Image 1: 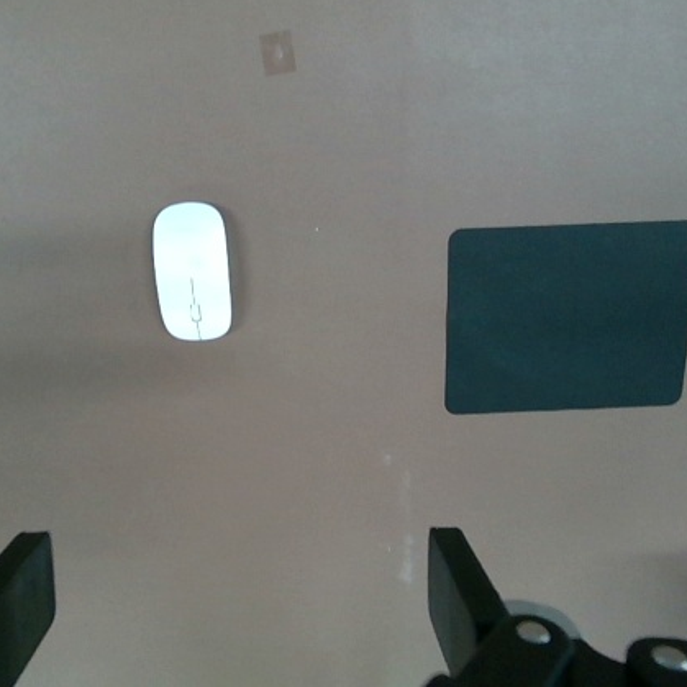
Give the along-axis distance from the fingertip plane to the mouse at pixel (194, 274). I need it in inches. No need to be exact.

14

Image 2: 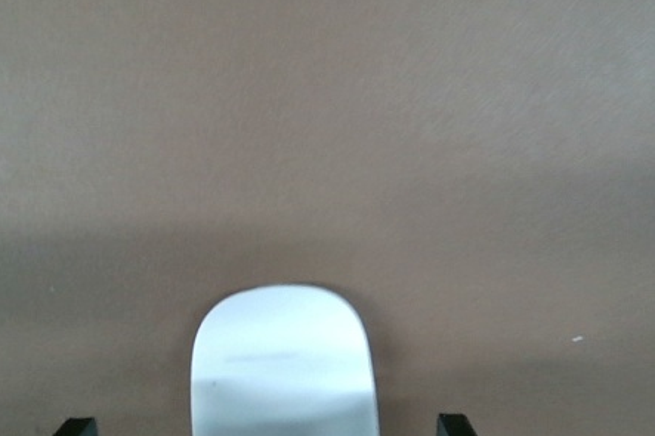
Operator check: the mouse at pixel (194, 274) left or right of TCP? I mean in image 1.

left

